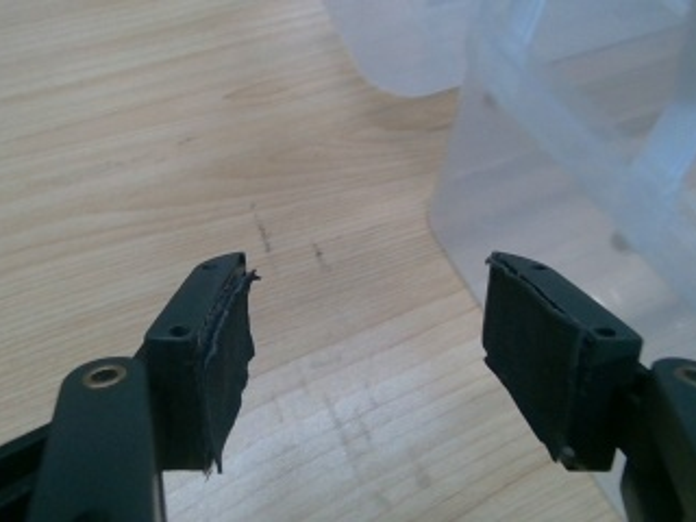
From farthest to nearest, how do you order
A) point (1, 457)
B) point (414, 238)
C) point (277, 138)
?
point (277, 138), point (414, 238), point (1, 457)

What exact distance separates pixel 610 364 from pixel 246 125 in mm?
225

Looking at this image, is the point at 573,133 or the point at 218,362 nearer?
the point at 218,362

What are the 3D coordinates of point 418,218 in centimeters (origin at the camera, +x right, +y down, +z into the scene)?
(3.4, -2.0, 23.0)

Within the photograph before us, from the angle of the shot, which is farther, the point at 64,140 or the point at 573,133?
the point at 64,140

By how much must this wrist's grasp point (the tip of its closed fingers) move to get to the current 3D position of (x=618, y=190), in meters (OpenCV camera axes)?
(0.064, -0.024, 0.005)

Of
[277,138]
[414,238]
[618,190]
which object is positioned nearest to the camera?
[618,190]

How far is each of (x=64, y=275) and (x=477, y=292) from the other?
7.14 inches

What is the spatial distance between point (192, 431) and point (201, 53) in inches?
10.76

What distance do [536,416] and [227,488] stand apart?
0.394 ft

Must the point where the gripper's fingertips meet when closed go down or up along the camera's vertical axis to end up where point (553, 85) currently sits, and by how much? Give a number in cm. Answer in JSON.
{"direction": "up", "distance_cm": 5.3}

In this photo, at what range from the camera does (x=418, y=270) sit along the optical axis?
0.215 metres

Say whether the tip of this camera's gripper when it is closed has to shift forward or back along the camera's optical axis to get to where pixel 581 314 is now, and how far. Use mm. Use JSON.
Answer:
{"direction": "back", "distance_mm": 35}

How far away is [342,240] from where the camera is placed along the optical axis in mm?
221

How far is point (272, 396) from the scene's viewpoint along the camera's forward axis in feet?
0.595

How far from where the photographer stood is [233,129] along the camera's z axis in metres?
0.254

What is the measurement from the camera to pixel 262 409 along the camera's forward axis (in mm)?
178

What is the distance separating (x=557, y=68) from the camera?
12.5 cm

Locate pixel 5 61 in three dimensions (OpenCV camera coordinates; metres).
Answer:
(-0.208, -0.121, 0.272)

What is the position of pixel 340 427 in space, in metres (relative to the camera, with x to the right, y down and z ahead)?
(-0.003, 0.062, 0.177)

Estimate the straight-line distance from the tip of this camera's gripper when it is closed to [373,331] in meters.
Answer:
0.088

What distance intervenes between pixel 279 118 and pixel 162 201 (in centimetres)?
8.1

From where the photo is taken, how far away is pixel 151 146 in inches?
9.62

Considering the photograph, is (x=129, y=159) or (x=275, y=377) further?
(x=129, y=159)

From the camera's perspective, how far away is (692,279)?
0.359 feet

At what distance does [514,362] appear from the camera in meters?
0.094

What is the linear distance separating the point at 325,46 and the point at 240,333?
25.4cm
